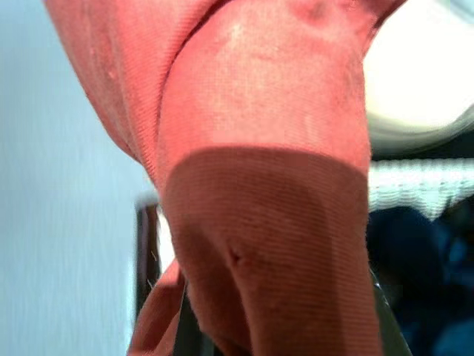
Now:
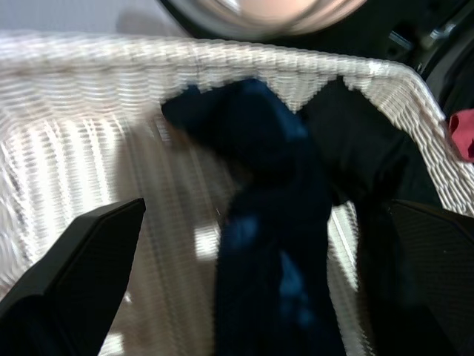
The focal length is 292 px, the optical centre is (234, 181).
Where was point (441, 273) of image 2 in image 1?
on the gripper
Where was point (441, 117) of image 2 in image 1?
out of view
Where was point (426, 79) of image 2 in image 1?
out of view
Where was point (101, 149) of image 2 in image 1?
hidden
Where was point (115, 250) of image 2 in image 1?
on the gripper
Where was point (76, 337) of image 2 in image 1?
on the gripper
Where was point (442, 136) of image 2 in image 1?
out of view
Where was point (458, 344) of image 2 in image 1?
on the gripper
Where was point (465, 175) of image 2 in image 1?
out of view
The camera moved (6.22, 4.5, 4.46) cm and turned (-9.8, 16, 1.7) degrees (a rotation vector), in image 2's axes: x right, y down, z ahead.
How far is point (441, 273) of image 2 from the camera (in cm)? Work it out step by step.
In image 1: it moves with the camera, so can't triangulate
Depth by eye ≈ 8.0 cm
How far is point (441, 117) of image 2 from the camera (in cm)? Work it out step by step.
In image 1: out of view, so can't triangulate
Depth by eye ≈ 32.4 cm
